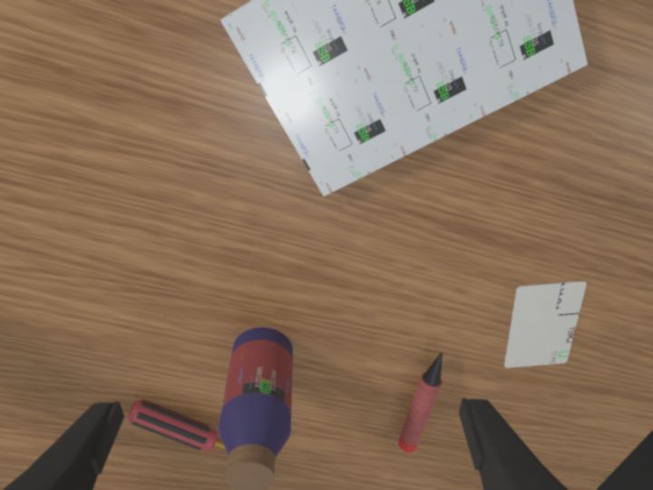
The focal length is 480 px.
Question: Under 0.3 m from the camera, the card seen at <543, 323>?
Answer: No

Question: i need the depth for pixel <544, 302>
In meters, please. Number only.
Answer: 0.380

